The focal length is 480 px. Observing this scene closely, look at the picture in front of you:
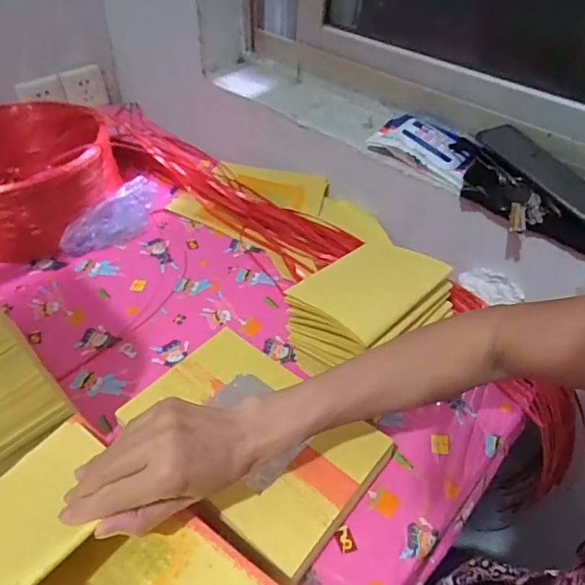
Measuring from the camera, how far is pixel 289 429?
370 millimetres

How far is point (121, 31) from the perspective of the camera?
103.1cm

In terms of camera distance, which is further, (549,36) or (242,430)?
(549,36)

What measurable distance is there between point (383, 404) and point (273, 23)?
3.517 feet

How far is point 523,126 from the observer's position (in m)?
0.583

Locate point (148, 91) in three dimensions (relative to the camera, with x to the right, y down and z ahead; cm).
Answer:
(-34.8, -48.6, 116.3)

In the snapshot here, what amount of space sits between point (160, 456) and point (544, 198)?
1.565 ft

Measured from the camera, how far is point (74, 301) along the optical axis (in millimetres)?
643

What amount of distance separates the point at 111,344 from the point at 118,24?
77.1cm

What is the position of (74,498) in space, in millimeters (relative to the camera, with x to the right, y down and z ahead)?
(-154, 145, 338)

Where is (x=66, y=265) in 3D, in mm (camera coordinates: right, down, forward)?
(-326, -39, 695)

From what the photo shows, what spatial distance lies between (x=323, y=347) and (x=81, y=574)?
11.31 inches

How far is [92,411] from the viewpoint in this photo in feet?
1.728

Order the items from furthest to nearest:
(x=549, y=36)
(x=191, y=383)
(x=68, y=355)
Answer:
(x=549, y=36)
(x=68, y=355)
(x=191, y=383)

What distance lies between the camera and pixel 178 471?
31.8 cm

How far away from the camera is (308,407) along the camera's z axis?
373mm

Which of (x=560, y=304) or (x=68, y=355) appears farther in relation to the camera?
(x=68, y=355)

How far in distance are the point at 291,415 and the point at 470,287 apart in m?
0.365

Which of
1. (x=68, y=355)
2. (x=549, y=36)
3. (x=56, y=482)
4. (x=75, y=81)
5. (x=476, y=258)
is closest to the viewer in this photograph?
(x=56, y=482)

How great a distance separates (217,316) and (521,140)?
17.14 inches

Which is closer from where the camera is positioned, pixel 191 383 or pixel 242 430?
pixel 242 430

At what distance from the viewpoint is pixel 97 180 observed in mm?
733

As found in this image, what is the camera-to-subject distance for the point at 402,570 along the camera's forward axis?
1.378ft
